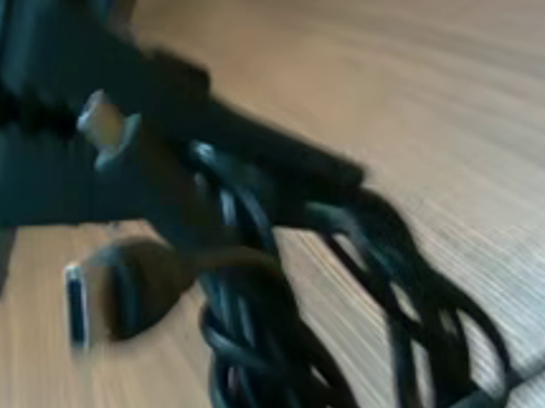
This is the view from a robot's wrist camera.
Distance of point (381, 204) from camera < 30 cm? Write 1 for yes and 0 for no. 1
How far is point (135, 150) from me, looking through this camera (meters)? 0.162 m
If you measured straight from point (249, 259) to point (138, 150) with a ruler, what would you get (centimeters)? 3.1 cm
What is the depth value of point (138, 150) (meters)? 0.163 m
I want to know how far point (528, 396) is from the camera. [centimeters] 29.6 cm
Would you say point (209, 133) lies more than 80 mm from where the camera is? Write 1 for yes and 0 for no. 1
